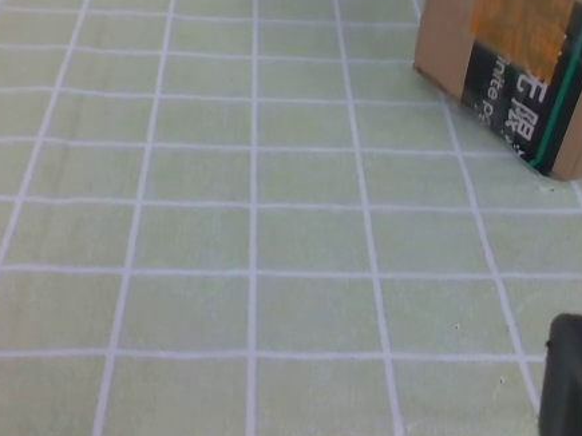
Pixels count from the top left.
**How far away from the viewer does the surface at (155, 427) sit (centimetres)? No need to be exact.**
Looking through the camera, the surface at (155, 427) is about 29 cm away.

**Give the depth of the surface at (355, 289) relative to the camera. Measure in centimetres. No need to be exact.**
Relative to the camera, the surface at (355, 289) sits at a depth of 34 cm.

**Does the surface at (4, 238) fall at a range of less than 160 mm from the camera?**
nope

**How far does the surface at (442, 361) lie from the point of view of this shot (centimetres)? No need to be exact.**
The camera is separated from the surface at (442, 361) by 31 cm.

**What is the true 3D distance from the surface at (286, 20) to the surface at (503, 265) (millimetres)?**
The surface at (503, 265) lies at a distance from the surface at (286, 20) of about 235 mm.

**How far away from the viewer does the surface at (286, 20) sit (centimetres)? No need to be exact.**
The estimated depth of the surface at (286, 20) from the camera is 51 cm.

